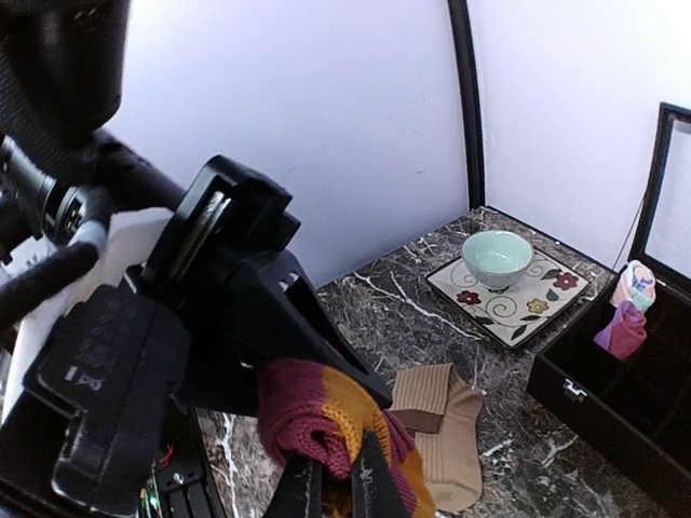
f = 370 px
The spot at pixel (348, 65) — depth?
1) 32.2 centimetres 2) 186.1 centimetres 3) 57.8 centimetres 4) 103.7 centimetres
3
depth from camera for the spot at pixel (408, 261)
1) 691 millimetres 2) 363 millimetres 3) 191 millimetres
1
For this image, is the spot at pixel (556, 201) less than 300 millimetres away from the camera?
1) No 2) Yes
1
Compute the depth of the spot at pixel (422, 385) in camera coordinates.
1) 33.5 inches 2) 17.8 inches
2
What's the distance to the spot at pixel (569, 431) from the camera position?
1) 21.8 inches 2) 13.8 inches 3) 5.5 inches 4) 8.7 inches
2
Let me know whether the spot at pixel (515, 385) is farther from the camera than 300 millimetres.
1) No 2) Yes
2
